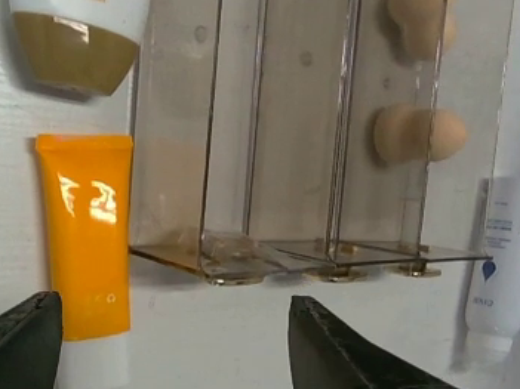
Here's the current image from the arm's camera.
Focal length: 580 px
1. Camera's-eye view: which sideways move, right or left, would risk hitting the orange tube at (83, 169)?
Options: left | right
left
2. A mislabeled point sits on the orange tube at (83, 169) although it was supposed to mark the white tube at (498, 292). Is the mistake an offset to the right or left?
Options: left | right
left
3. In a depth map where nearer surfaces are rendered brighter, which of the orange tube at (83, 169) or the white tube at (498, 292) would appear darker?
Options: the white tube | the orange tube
the white tube
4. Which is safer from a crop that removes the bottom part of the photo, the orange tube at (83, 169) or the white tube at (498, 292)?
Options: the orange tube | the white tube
the orange tube
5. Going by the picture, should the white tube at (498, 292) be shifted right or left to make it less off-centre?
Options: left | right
left
